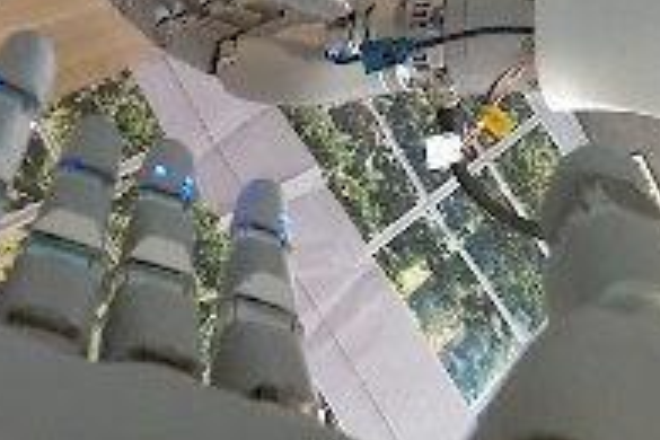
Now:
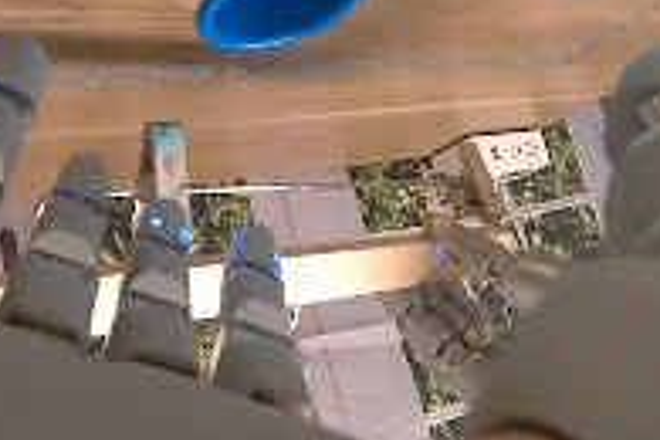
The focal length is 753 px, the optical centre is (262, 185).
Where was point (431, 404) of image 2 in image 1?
[369, 232]
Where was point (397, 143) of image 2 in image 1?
out of view
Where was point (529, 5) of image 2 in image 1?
out of view
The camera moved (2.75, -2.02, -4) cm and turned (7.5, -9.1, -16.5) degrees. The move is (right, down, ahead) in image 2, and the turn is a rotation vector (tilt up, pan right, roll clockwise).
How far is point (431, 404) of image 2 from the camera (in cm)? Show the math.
Match in image 1: (369, 232)
Lens distortion: small, but non-square pixels can throw off triangulation
Depth ~ 85.6 cm
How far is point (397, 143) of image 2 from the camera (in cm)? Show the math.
Match in image 1: out of view, so can't triangulate
Depth ~ 85.9 cm
